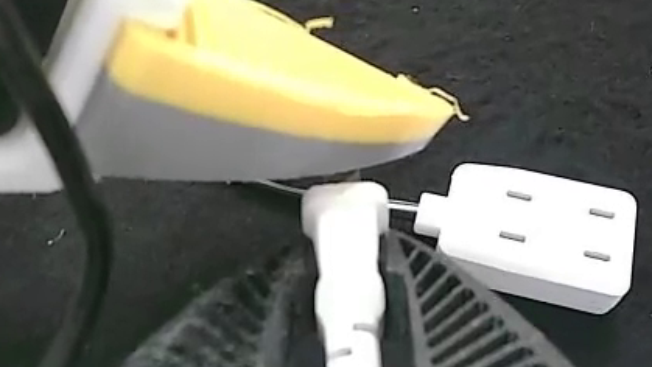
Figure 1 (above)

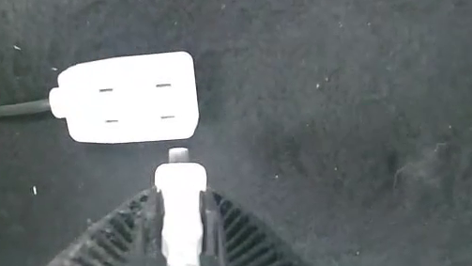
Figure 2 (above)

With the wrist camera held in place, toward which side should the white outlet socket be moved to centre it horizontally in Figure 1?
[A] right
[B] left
[B]

